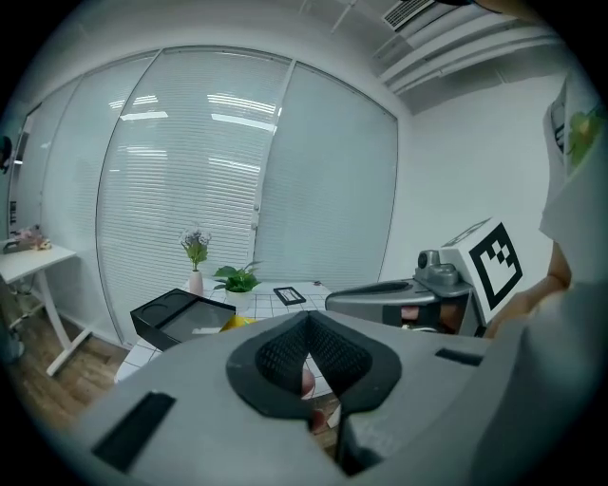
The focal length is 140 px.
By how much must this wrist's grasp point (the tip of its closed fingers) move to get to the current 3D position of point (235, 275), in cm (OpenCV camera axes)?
(-24.9, 6.3, 34.9)

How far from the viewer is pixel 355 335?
6.6cm

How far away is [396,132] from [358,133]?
53.7cm

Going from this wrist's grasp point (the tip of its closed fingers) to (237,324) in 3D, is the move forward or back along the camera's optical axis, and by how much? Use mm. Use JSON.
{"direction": "forward", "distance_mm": 305}

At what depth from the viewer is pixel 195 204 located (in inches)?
25.80

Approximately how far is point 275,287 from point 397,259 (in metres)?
1.008

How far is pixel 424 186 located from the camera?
0.940 meters

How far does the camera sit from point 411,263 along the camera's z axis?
1002mm

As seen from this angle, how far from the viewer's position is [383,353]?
0.049m

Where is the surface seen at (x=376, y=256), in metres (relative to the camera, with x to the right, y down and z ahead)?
(0.607, 0.124, 1.141)

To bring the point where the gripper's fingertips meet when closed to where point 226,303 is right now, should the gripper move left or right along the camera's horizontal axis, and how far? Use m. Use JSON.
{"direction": "left", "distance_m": 0.343}

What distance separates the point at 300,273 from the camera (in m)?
0.923

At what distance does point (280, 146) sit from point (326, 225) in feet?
1.871

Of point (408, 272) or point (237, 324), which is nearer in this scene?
point (237, 324)

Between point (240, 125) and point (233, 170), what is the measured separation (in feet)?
0.935

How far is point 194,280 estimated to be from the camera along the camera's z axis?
487mm

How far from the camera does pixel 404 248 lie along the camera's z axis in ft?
3.475

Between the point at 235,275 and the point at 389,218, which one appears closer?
the point at 235,275

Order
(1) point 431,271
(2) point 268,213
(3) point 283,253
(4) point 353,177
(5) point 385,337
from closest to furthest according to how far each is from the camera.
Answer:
(5) point 385,337 < (1) point 431,271 < (2) point 268,213 < (3) point 283,253 < (4) point 353,177

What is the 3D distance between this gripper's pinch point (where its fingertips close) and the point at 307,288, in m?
0.775

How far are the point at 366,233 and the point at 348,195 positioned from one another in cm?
32.9

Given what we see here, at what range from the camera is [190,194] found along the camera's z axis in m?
0.637

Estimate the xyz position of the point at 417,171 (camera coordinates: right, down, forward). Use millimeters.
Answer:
(968, -613, 976)

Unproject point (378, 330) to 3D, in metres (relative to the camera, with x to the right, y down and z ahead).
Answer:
(0.042, 0.050, 0.069)

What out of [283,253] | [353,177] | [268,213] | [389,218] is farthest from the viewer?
[389,218]

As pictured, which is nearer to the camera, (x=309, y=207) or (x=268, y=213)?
(x=268, y=213)

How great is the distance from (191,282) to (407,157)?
177.0 centimetres
